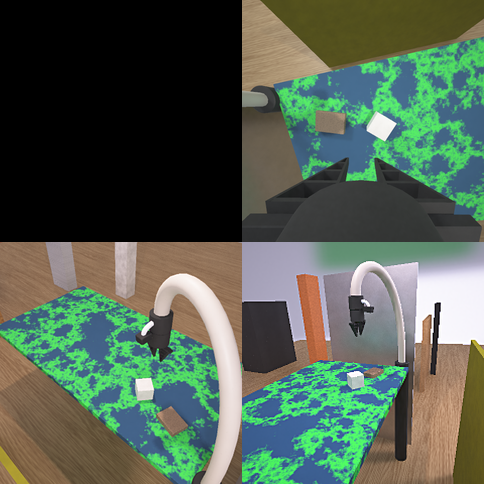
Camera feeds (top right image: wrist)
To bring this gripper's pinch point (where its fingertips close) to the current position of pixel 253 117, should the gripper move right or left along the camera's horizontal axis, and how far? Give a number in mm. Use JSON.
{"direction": "left", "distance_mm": 462}

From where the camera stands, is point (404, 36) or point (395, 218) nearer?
point (395, 218)

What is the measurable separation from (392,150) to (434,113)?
18.8 centimetres

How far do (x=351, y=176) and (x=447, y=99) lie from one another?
43.1cm

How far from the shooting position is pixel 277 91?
342 mm

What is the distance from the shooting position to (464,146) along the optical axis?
0.347 m

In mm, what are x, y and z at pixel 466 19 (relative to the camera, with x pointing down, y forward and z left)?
(-700, 688, -709)

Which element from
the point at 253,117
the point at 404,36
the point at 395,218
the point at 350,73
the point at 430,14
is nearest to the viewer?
the point at 395,218

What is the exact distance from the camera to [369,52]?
87.2 cm

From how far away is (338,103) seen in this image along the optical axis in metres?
0.341

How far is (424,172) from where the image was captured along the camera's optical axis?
0.369 metres

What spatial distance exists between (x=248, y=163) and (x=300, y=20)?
0.650m

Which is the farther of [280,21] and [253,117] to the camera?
[280,21]

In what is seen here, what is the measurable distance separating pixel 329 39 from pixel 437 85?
670mm

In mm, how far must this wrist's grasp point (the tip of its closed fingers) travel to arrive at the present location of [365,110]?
242

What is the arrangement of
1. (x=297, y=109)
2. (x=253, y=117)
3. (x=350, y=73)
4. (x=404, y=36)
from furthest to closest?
(x=404, y=36) > (x=253, y=117) > (x=297, y=109) > (x=350, y=73)

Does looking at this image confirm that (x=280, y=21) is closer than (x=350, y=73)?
No

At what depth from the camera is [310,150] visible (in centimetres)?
37.3

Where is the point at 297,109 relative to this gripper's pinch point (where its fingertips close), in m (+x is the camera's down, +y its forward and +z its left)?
(-0.086, 0.236, 0.229)

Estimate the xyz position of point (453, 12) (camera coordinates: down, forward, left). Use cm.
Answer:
(-65.6, 60.7, -55.1)

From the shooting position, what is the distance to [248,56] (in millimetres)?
1042

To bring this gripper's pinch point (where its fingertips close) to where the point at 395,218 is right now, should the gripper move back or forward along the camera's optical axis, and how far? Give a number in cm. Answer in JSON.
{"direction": "back", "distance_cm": 8.6}

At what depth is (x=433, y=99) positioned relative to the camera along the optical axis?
0.326 meters

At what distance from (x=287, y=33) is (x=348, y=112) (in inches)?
49.87

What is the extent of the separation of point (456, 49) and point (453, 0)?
0.510 meters

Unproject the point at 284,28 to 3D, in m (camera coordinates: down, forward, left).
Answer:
(-0.908, 0.986, 0.772)

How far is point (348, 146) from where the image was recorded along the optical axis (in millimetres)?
364
